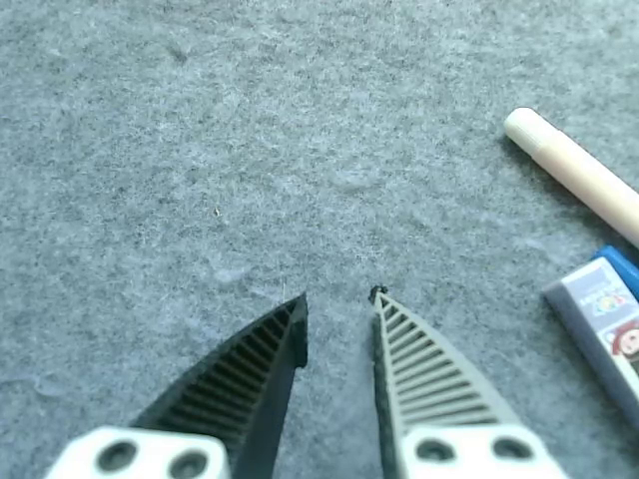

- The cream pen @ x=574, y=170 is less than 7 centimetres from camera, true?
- No
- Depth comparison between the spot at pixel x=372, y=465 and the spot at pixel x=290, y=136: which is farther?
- The spot at pixel x=290, y=136
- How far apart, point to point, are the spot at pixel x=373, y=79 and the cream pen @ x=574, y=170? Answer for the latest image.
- Approx. 7.8 centimetres
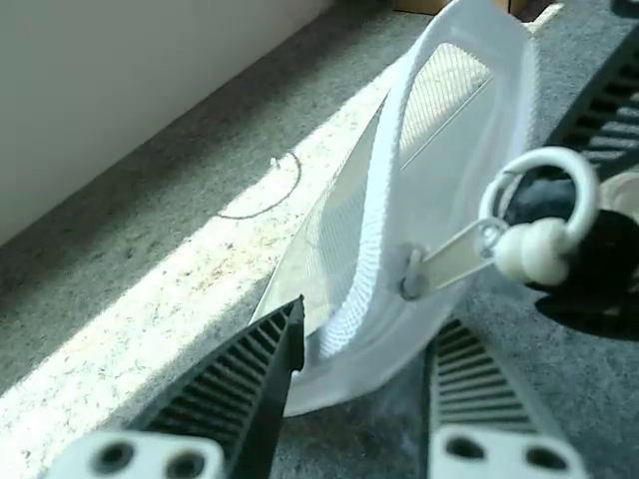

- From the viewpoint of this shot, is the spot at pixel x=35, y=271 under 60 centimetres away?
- Yes
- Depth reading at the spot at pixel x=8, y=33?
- Approx. 37.8 centimetres
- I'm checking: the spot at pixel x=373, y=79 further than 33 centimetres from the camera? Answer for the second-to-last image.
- No
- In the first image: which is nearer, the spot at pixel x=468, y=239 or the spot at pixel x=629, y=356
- The spot at pixel x=629, y=356
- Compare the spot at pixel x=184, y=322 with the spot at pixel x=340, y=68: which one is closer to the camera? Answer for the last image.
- The spot at pixel x=184, y=322
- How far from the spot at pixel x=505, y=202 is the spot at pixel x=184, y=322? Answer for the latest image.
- Approx. 27.1 centimetres
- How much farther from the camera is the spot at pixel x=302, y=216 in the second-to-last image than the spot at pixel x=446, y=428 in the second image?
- 8.3 centimetres
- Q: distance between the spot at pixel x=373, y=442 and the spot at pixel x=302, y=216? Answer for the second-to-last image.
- Approx. 7.8 centimetres
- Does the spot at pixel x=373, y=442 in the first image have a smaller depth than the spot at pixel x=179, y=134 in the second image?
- Yes
